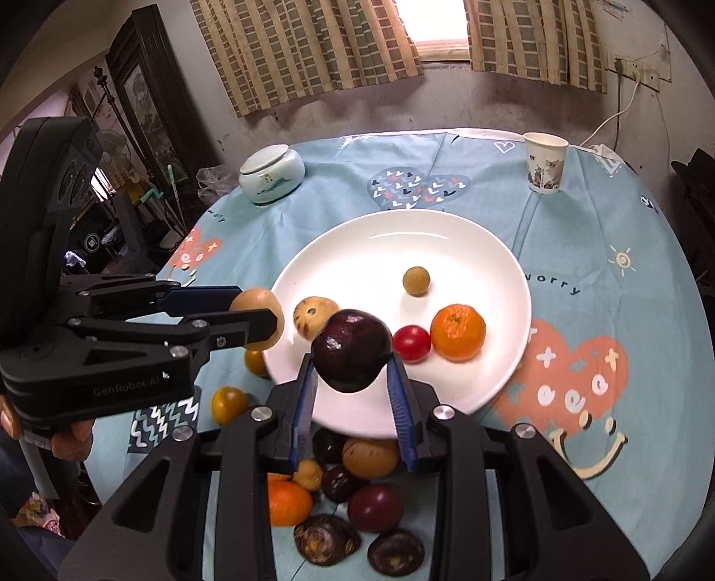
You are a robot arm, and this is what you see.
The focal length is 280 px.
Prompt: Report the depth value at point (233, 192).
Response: about 58.6 cm

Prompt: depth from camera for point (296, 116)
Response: about 107.2 cm

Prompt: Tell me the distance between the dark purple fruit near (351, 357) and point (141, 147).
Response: about 213.4 cm

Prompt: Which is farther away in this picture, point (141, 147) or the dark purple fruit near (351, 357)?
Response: point (141, 147)

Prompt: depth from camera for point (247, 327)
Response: about 13.0 cm

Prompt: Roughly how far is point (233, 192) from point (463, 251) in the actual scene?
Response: about 54.6 cm

